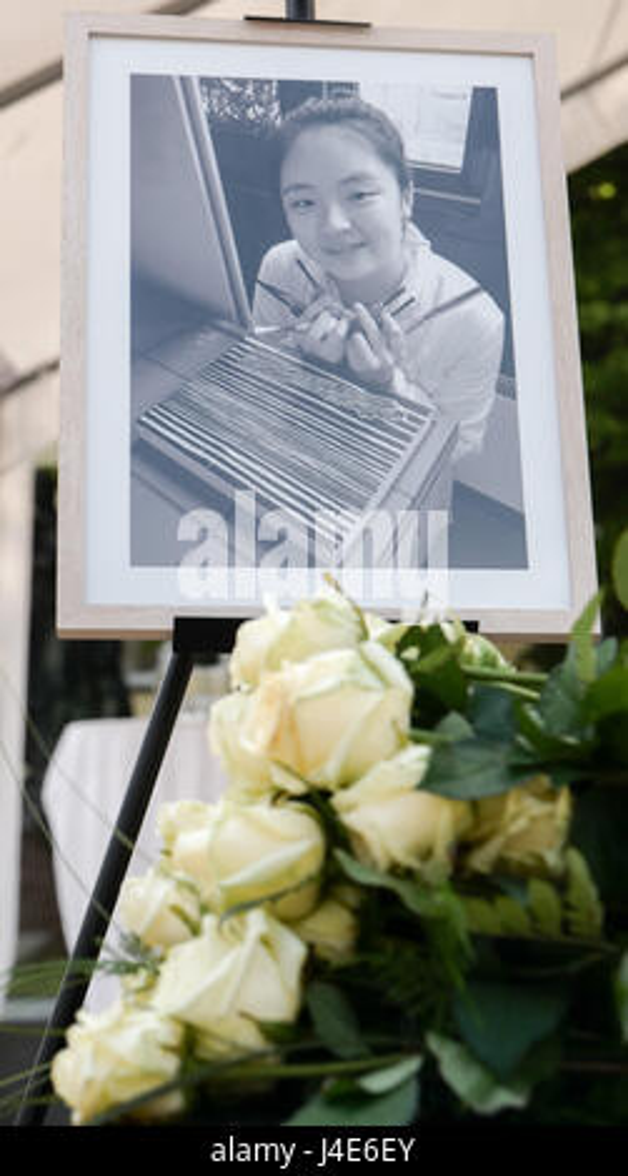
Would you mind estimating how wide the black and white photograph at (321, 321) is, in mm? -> 334mm
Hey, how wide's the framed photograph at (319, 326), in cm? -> 45.1cm
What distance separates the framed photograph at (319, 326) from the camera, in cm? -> 183.7cm
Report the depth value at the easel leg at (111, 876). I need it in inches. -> 65.0in
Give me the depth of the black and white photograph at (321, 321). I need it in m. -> 1.840m
